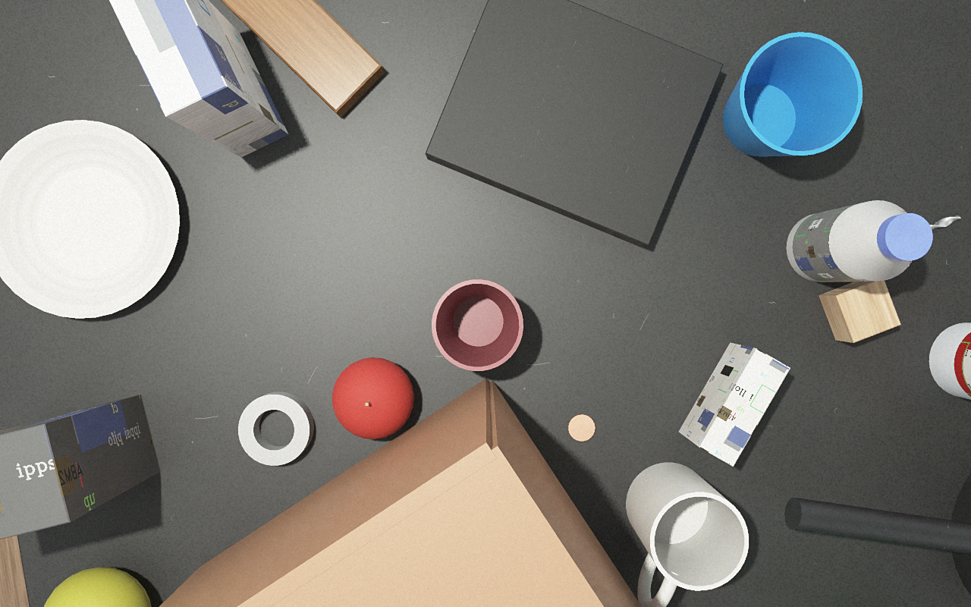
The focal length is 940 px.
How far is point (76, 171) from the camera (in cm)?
74.3
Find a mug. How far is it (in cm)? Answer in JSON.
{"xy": [684, 533], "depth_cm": 74.7}
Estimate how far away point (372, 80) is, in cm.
73.3
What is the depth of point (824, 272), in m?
0.69
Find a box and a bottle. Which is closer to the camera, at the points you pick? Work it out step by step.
Box: at (574, 113), depth ~ 71.3 cm
Bottle: at (858, 243), depth ~ 62.3 cm
Comparison: 62.3 < 71.3
Closer to the camera: bottle
